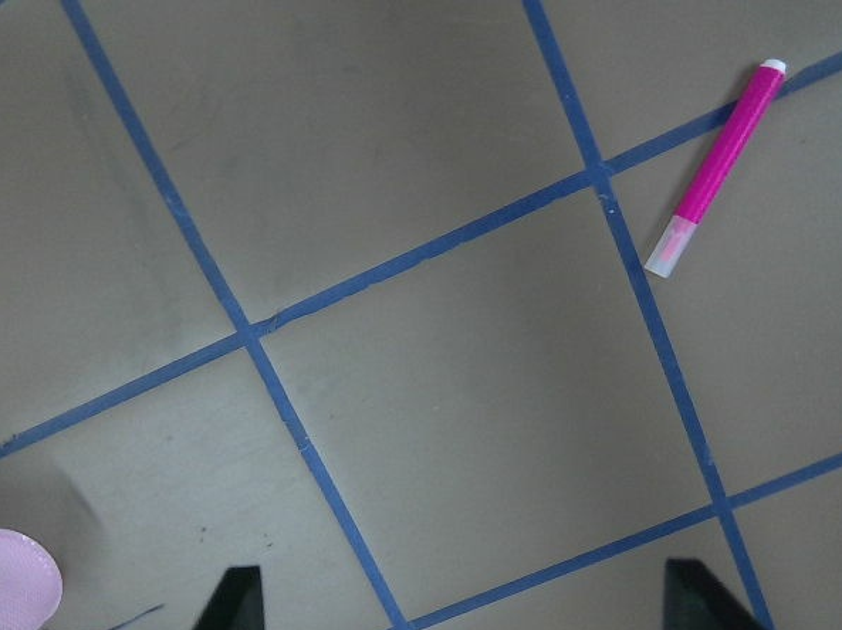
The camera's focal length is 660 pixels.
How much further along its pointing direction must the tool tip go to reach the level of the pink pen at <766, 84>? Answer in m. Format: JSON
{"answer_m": 0.228}
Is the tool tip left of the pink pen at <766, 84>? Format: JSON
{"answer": true}
